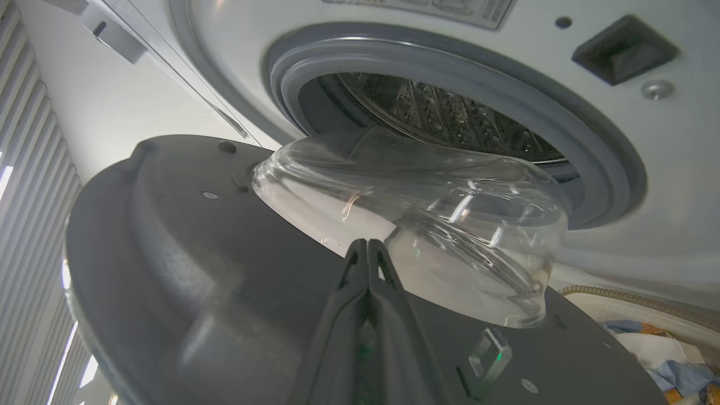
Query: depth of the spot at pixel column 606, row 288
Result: 38.3 cm.
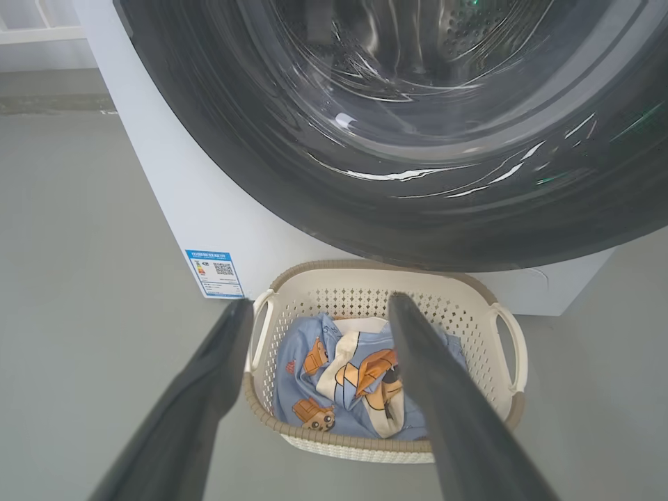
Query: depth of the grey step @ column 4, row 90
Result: 95.8 cm.
